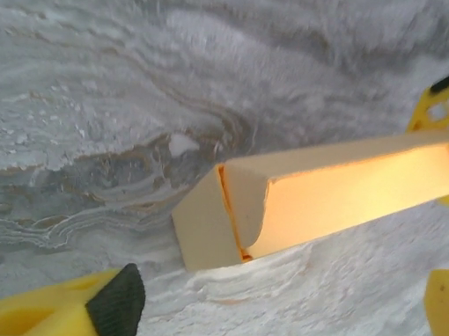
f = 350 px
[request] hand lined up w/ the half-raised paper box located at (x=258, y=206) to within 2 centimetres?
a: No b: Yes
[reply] b
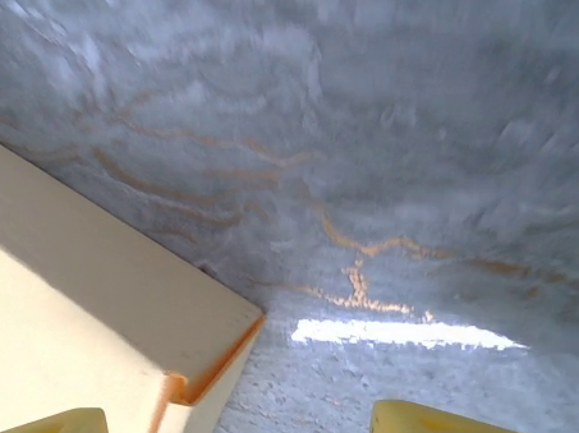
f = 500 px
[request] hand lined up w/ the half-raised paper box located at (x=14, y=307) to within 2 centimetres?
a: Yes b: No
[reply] b
